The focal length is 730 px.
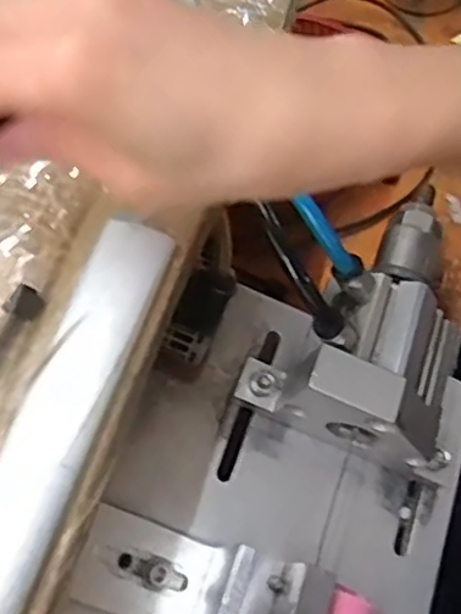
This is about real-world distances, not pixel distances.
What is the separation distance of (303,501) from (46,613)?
0.137 meters

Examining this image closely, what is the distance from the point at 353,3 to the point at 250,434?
0.317 m

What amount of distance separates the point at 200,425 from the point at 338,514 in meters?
0.076

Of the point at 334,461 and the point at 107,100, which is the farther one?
the point at 334,461

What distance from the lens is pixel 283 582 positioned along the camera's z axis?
1.078 ft

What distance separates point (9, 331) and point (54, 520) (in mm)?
72

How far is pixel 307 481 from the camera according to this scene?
1.138 ft

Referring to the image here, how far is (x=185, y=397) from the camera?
13.75 inches

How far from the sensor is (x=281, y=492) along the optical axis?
1.126 feet

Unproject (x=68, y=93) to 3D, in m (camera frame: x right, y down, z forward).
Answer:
(-0.041, -0.055, 0.183)

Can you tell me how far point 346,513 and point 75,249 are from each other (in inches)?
6.99

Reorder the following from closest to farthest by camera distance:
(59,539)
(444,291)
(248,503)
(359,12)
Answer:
(59,539) → (248,503) → (444,291) → (359,12)

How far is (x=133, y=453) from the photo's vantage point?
336 mm

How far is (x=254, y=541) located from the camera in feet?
1.098

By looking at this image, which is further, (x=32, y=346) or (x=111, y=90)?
(x=32, y=346)

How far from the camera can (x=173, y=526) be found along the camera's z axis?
1.078 ft

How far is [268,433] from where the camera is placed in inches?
13.89

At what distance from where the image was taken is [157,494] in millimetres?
332

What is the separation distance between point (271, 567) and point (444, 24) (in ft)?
1.212

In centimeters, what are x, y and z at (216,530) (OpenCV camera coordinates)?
(-0.6, 9.8, 33.2)

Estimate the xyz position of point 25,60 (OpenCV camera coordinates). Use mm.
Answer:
(-53, -63, 184)

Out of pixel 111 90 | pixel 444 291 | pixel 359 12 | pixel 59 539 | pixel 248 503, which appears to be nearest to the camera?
pixel 111 90

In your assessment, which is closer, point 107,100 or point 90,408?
point 107,100
